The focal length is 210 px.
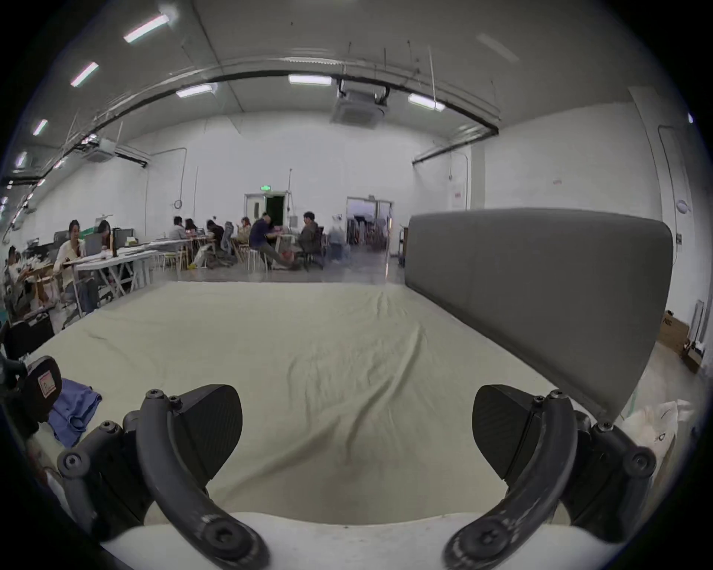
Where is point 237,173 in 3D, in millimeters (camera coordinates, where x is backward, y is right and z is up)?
(-5664, -3972, 3705)

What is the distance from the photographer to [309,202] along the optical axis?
6539 millimetres

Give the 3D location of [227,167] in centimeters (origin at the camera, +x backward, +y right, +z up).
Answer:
(-549.6, -432.8, 395.9)

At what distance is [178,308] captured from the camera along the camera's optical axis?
772 millimetres

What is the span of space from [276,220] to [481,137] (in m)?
6.50

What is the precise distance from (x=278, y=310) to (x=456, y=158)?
349.80 inches

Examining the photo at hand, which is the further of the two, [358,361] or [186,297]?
[186,297]

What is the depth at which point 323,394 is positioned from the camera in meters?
0.43

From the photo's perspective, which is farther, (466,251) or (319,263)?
(319,263)

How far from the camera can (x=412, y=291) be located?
1328 mm

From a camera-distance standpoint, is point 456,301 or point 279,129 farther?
point 279,129

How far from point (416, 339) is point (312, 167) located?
23.245ft

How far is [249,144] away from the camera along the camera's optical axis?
548.5 cm

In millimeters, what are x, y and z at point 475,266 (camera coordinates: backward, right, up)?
(-789, 498, 77)

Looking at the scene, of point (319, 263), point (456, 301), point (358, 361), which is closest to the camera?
point (358, 361)

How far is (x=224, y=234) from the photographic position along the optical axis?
13.079ft

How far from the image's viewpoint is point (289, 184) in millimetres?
6217

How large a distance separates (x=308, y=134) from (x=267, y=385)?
7.76 m

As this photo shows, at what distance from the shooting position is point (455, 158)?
267.37 inches

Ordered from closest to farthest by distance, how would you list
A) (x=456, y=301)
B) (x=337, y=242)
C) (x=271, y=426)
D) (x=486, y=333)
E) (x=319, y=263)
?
(x=271, y=426), (x=486, y=333), (x=456, y=301), (x=319, y=263), (x=337, y=242)

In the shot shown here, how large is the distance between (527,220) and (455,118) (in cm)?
762.5

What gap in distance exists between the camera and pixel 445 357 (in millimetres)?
589

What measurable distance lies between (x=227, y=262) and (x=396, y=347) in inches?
192.30
